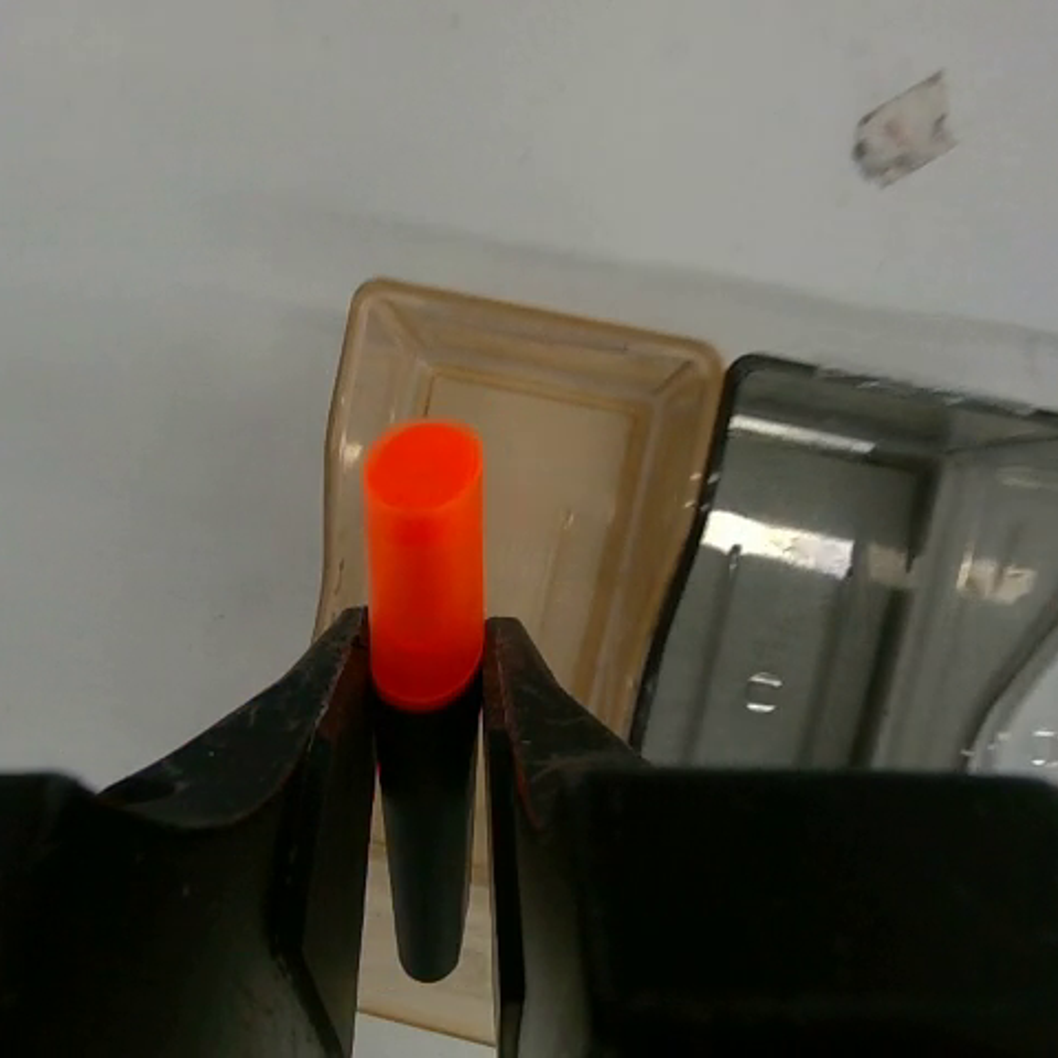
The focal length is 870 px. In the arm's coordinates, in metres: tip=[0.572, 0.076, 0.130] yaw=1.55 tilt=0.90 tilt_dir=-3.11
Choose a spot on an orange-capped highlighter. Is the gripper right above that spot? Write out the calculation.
Orange-capped highlighter: at (422, 554)
Going straight down, the gripper lands at: (435, 634)
Gap right in the image: about 0.003 m
Gap up in the image: about 0.014 m
Image right, in the arm's axes = (cos(yaw), sin(yaw)) = (cos(1.55), sin(1.55)) = (0.021, 1.000)
Image up, in the arm's axes = (-sin(yaw), cos(yaw)) = (-1.000, 0.021)
Move = gap right * image right + gap up * image up = 0.003 * (0.021, 1.000) + 0.014 * (-1.000, 0.021) = (-0.014, 0.003) m
Target = tip + move = (0.572, 0.076) + (-0.014, 0.003) = (0.558, 0.079) m
Distance to move = sqrt((-0.014)^2 + 0.003^2) = 0.014 m
Lined up (within 0.02 m)? 0.014 < 0.02, so yes
